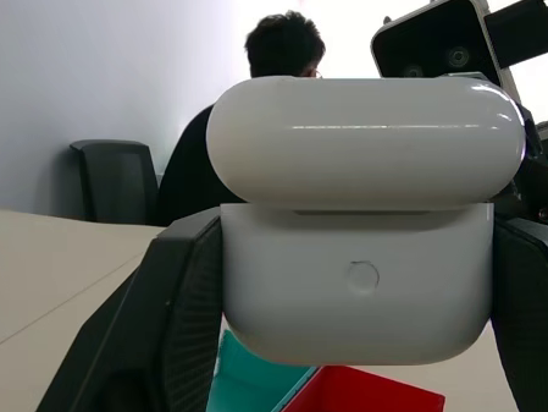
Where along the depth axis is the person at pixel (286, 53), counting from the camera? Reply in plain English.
Its depth is about 1.032 m.
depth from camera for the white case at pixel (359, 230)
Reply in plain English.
Estimated at 0.086 m.
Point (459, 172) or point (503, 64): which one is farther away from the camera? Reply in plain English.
My answer is point (503, 64).
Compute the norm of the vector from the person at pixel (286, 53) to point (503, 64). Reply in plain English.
Close to 0.911 m.
